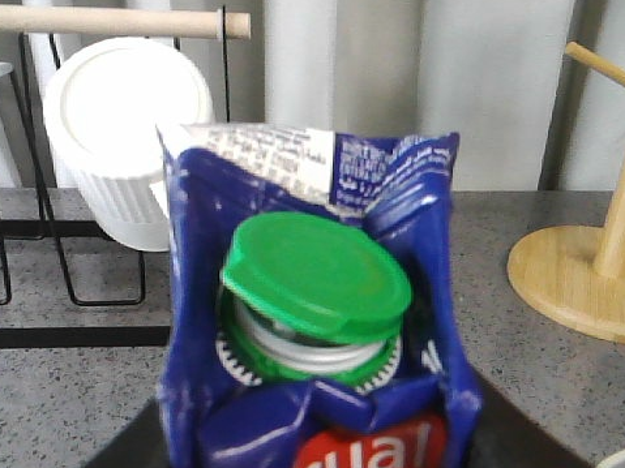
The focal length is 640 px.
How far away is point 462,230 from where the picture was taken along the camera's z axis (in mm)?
504

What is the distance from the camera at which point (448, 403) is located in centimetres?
8.9

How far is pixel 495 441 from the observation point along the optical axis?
0.268ft

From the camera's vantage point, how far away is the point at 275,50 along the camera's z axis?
0.472 m

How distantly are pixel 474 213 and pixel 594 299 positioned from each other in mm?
142

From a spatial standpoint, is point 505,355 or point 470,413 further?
point 505,355

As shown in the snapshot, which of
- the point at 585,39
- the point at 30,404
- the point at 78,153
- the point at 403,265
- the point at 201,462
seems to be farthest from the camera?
the point at 585,39

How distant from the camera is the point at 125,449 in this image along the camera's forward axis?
8.4 centimetres

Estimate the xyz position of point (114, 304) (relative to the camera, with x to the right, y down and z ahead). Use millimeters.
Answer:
(-121, 43, 401)

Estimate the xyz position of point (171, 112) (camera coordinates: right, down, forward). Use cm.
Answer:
(-6.6, -5.7, 30.4)

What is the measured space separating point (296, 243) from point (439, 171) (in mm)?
28

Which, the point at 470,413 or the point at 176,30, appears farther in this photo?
the point at 176,30

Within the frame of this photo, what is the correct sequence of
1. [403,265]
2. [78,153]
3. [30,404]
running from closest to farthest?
[403,265]
[78,153]
[30,404]

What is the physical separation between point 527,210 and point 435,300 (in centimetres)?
47.0

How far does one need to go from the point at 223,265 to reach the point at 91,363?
0.995 ft

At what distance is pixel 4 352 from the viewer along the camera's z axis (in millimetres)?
376

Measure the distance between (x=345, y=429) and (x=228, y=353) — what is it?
0.018 m

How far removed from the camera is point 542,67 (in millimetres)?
502

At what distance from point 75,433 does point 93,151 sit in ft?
0.461

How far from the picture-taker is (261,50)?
48.9cm

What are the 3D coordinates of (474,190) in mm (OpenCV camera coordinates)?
(143, -38, 565)

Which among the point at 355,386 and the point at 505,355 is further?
the point at 505,355

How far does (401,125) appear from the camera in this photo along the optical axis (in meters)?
0.572
